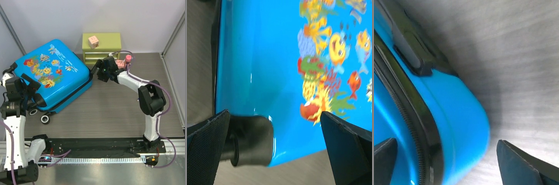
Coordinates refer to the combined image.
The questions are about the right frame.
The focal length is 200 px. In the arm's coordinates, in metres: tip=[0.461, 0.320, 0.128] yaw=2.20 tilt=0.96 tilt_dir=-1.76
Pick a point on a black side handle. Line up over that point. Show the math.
Black side handle: at (415, 50)
Spot straight below the gripper: (445, 143)
Error right in the picture ≈ -0.038 m
Error up in the picture ≈ 0.070 m
Picture right, in the arm's axes = (cos(yaw), sin(yaw)) = (cos(2.20), sin(2.20)) = (-0.589, 0.808)
Picture up, in the arm's axes = (-sin(yaw), cos(yaw)) = (-0.808, -0.589)
Move = error right · picture right + error up · picture up = -0.038 · (-0.589, 0.808) + 0.070 · (-0.808, -0.589) = (-0.034, -0.072) m
New position = tip + move = (0.461, 0.320) + (-0.034, -0.072) = (0.427, 0.248) m
Distance to move = √((-0.034)² + (-0.072)²) = 0.080 m
Lined up to begin with (within 0.02 m)? 0.080 ≥ 0.02, so no
